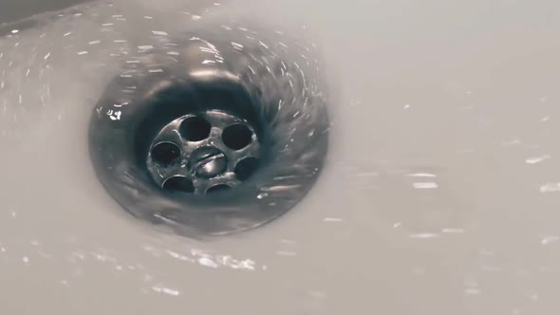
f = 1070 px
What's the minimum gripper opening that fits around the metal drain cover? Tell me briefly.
Just about 70 millimetres.
